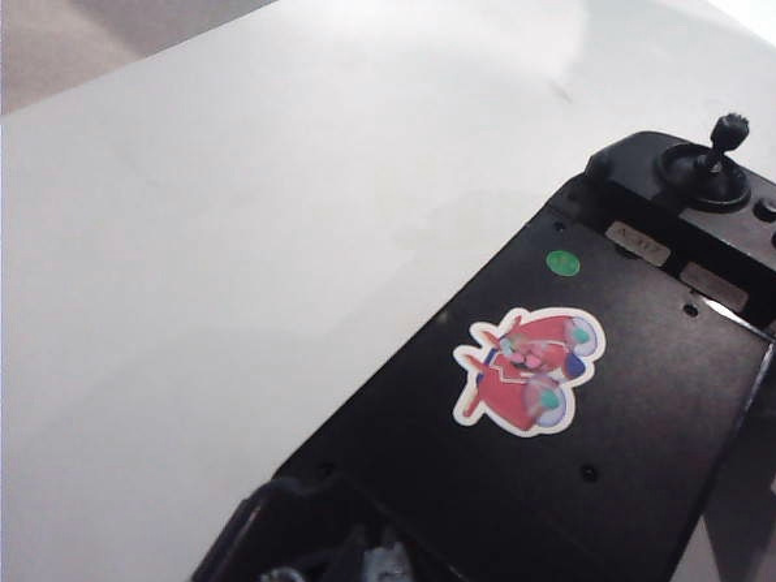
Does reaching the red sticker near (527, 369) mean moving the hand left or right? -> For the red sticker near (527, 369), it's right.
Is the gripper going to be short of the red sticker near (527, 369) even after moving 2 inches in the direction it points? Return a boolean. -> True
